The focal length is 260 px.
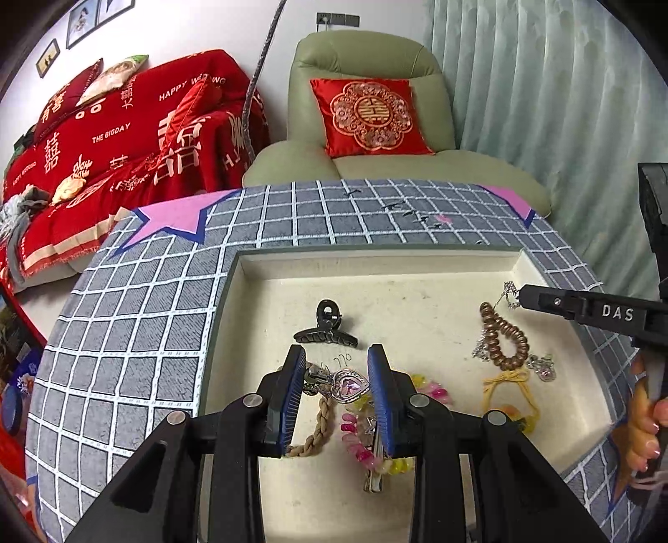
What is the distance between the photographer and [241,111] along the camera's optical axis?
0.873m

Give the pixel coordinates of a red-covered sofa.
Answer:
(125, 138)

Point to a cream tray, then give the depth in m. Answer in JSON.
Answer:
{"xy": [376, 261], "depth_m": 0.222}

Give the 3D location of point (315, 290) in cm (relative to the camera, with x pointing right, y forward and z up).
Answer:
(-1.8, 21.6, -0.4)

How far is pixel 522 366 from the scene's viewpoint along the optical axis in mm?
161

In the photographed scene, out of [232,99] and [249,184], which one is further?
[232,99]

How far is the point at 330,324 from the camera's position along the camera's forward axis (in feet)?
0.566

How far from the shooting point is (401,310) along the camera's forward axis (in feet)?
0.669

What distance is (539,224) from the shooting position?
34.4 cm

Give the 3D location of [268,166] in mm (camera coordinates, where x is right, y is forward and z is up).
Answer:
(-169, 571, 293)

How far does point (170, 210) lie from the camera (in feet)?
1.084

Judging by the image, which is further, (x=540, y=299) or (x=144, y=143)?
(x=144, y=143)

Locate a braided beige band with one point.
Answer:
[323, 422]

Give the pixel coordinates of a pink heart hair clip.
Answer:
[349,384]

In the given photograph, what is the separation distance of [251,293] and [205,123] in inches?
26.36

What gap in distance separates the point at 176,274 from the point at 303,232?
0.146m

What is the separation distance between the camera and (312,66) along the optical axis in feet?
2.660

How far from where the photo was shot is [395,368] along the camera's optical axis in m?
0.168

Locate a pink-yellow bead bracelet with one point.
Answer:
[359,443]

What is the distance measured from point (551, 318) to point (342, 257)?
22.8 cm

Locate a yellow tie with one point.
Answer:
[507,389]

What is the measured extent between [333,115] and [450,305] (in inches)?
33.72
